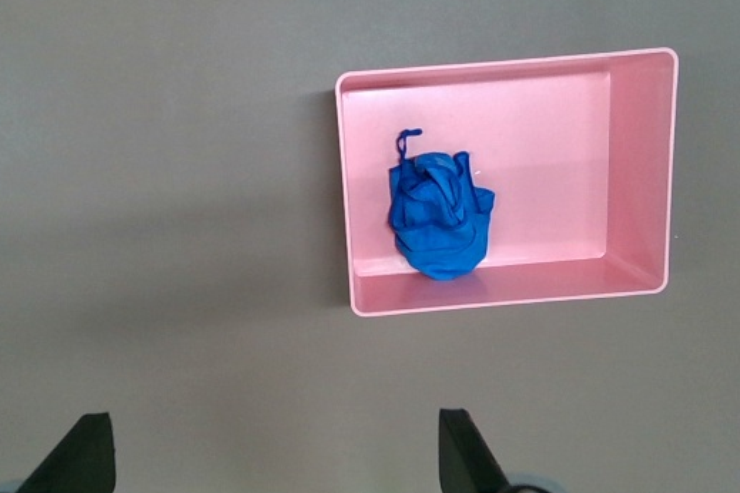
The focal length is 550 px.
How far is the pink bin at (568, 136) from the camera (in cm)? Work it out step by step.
Physical size ≈ 33.2 cm
Edge pixels: (344, 195), (671, 170)
Size in pixels = √((671 - 344)² + (195 - 170)²) = 328 px
Depth = focal length × physical size / size in pixels = 550 × 33.2 / 328 = 55.7 cm
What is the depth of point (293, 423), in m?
0.689
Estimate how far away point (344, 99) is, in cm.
60.9
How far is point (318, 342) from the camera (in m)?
0.666
